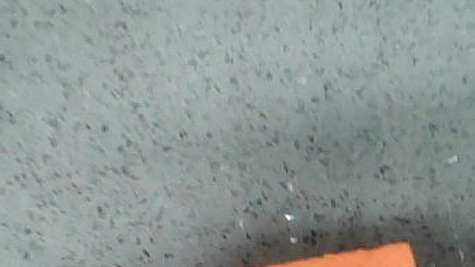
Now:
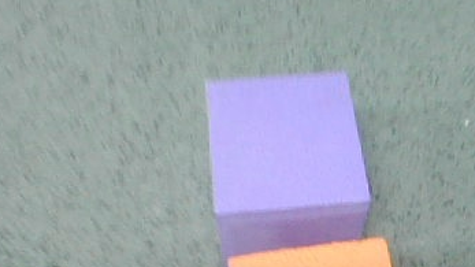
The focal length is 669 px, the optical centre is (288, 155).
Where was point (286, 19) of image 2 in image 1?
out of view
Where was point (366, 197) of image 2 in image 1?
out of view
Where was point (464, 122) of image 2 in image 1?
out of view
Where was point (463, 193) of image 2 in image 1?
out of view
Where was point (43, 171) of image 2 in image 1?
out of view
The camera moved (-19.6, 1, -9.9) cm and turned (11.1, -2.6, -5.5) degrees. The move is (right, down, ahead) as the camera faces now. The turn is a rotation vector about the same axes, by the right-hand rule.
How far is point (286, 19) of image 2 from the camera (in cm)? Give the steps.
In image 1: out of view, so can't triangulate
Depth by eye ≈ 37.9 cm
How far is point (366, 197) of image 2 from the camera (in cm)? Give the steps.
In image 1: out of view, so can't triangulate
Depth by eye ≈ 25.7 cm
